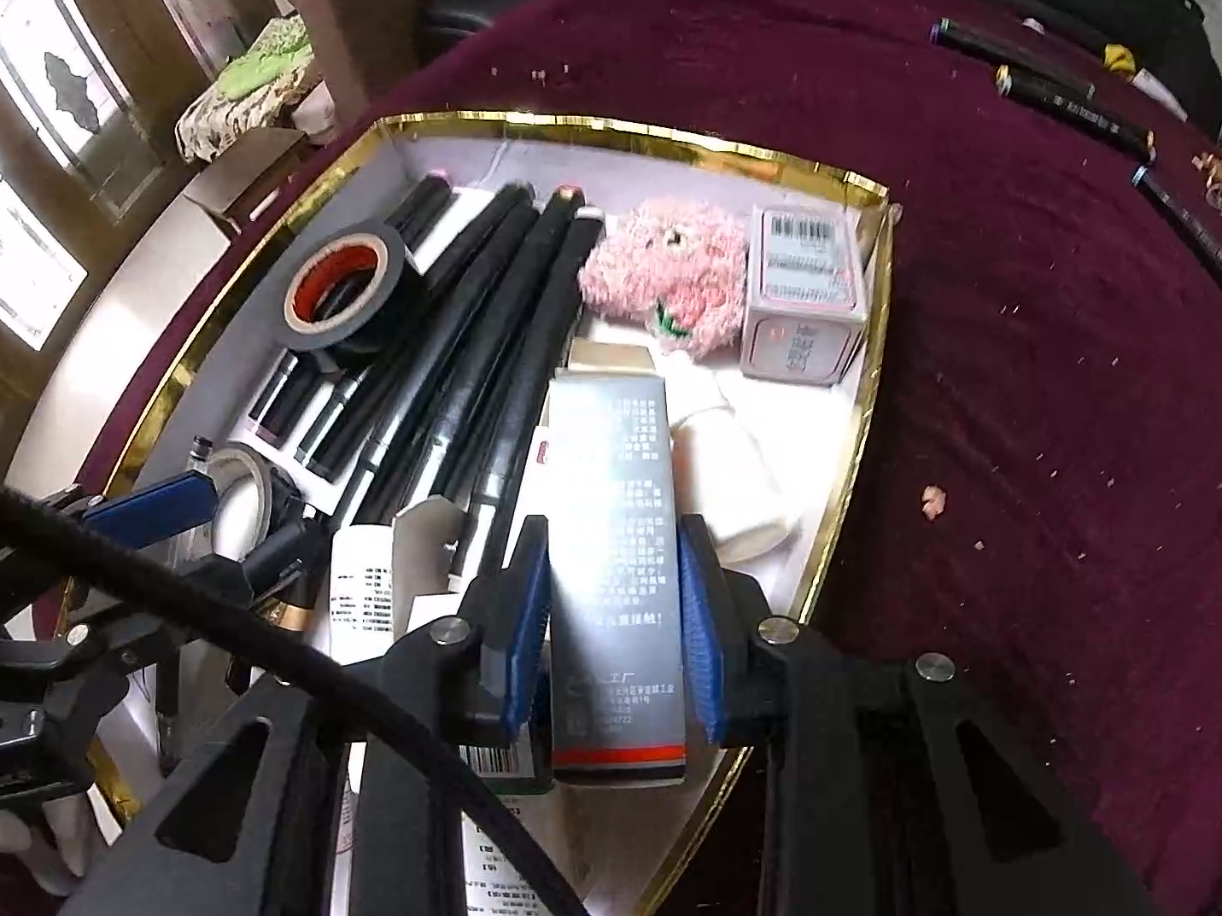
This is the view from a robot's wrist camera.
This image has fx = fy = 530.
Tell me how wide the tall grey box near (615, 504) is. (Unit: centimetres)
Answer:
The width of the tall grey box near (615, 504) is 2.4 cm.
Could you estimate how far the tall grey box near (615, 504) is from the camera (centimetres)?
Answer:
Along the camera's viewing axis, the tall grey box near (615, 504) is 10.3 cm out.
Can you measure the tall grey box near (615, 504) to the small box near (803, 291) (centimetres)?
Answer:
The direct distance between the tall grey box near (615, 504) and the small box near (803, 291) works out to 8.5 cm.
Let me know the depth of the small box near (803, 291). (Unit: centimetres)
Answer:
The small box near (803, 291) appears at a camera distance of 14.3 cm.
